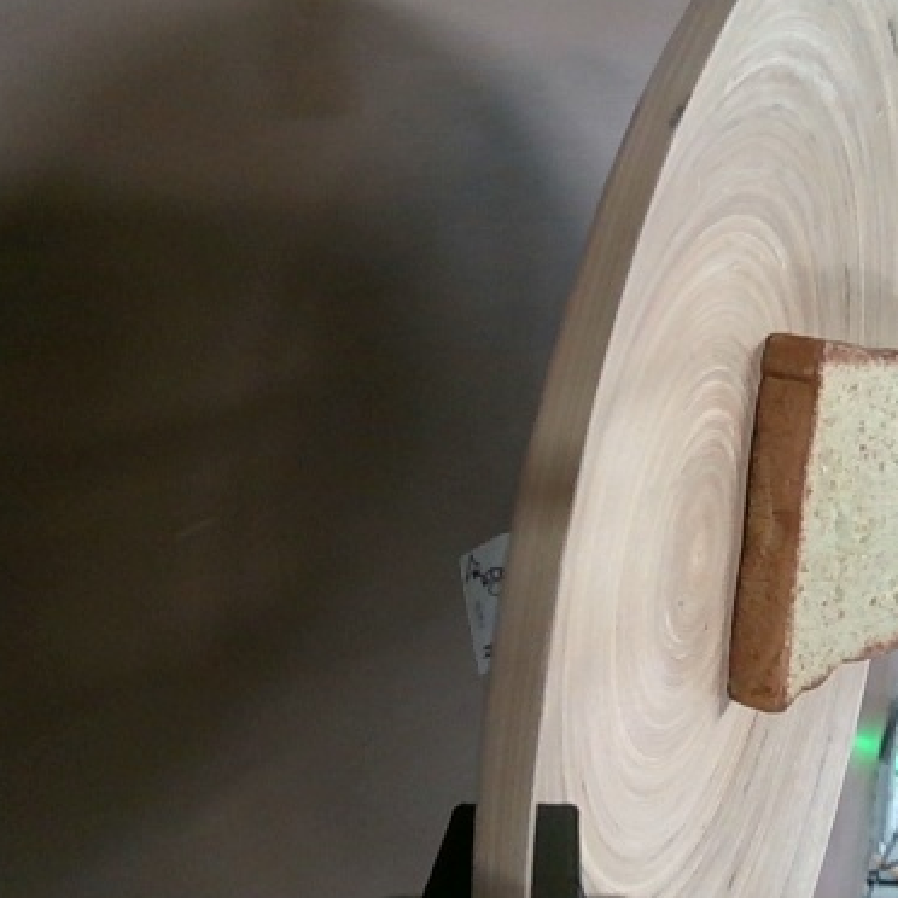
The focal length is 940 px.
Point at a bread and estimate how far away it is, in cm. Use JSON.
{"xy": [867, 505], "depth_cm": 29.0}
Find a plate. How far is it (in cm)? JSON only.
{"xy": [689, 520], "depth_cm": 22.7}
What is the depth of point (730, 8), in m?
0.151
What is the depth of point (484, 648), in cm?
29.5
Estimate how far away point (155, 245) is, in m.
0.173
